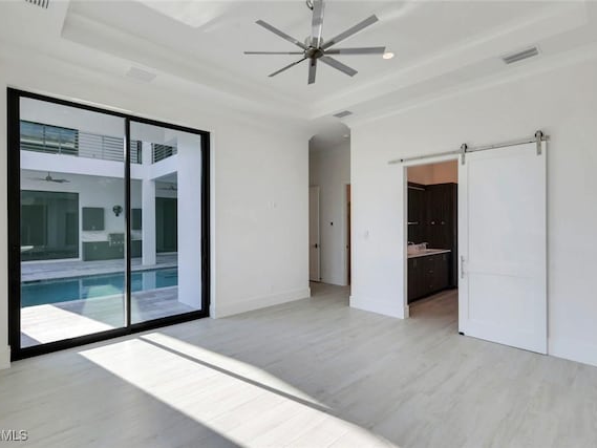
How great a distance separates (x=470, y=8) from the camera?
2935mm

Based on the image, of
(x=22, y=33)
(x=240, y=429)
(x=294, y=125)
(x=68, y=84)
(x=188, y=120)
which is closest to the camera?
(x=240, y=429)

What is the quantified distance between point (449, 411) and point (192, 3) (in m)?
3.99

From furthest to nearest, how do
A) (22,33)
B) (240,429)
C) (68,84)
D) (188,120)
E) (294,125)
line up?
(294,125)
(188,120)
(68,84)
(22,33)
(240,429)

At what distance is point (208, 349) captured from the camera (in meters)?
3.61

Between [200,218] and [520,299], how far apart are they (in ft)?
14.6

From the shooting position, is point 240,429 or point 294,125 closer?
point 240,429

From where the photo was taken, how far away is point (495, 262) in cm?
393

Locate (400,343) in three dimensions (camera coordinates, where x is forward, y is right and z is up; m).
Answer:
(3.85, 1.23, -1.45)

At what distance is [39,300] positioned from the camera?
4613 mm

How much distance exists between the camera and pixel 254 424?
2.29 meters

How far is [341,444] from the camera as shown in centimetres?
208

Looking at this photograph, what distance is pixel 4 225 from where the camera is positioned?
3130 mm

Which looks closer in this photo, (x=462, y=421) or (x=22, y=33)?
(x=462, y=421)

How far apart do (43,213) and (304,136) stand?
14.2 ft

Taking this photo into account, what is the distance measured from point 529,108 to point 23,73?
5579 mm

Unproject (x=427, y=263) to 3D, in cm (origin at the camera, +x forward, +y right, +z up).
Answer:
(615, 249, -77)

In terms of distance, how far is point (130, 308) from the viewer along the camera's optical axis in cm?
414

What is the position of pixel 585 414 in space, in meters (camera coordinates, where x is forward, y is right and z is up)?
(2.44, 2.18, -1.45)

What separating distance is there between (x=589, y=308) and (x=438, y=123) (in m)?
2.77

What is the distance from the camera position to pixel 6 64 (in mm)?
3127

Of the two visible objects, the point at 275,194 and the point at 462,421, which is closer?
the point at 462,421

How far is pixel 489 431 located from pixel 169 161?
5.20 m
